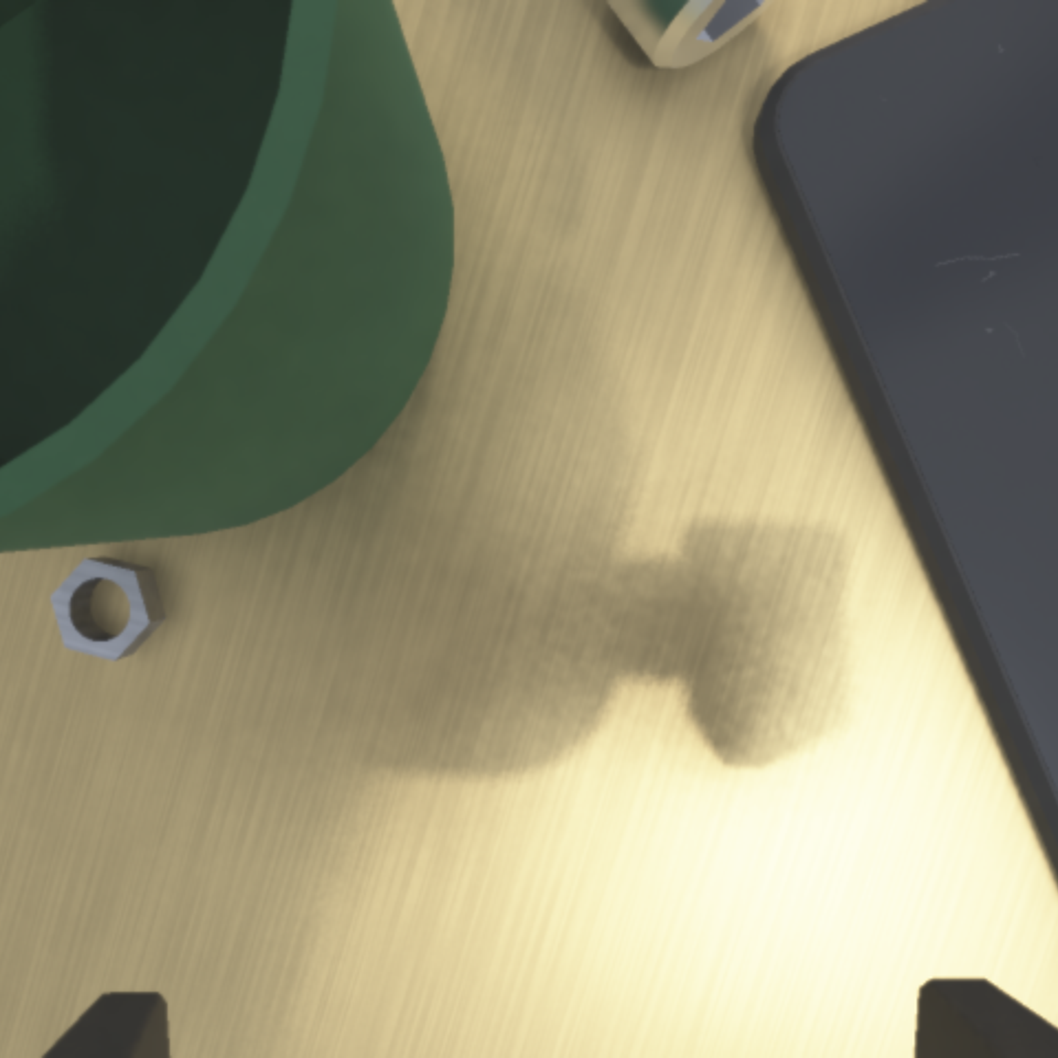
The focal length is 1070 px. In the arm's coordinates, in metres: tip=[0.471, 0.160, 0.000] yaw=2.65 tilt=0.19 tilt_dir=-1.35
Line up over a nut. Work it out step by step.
Nut: at (80, 607)
Going straight down, the gripper lands at: (547, 842)
Offset right in the image ≈ -0.065 m
Offset up in the image ≈ 0.033 m
Image right, in the arm's axes = (cos(yaw), sin(yaw)) = (cos(2.65), sin(2.65)) = (-0.882, 0.472)
Image up, in the arm's axes = (-sin(yaw), cos(yaw)) = (-0.472, -0.882)
Move = offset right * image right + offset up * image up = -0.065 * (-0.882, 0.472) + 0.033 * (-0.472, -0.882) = (0.042, -0.060) m
Target = tip + move = (0.471, 0.160) + (0.042, -0.060) = (0.513, 0.100) m
Length of the move = sqrt(0.042^2 + (-0.060)^2) = 0.073 m
Lined up before moving (within 0.02 m)? 0.073 >= 0.02, so no
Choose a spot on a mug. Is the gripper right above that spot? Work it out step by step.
Mug: at (47, 254)
Going straight down, the gripper lands at: (547, 842)
Offset right in the image ≈ -0.069 m
Offset up in the image ≈ 0.084 m
Image right, in the arm's axes = (cos(yaw), sin(yaw)) = (cos(2.65), sin(2.65)) = (-0.882, 0.472)
Image up, in the arm's axes = (-sin(yaw), cos(yaw)) = (-0.472, -0.882)
Move = offset right * image right + offset up * image up = -0.069 * (-0.882, 0.472) + 0.084 * (-0.472, -0.882) = (0.021, -0.107) m
Target = tip + move = (0.471, 0.160) + (0.021, -0.107) = (0.492, 0.053) m
Length of the move = sqrt(0.021^2 + (-0.107)^2) = 0.109 m
Lined up (within 0.02 m)? 0.109 >= 0.02, so no
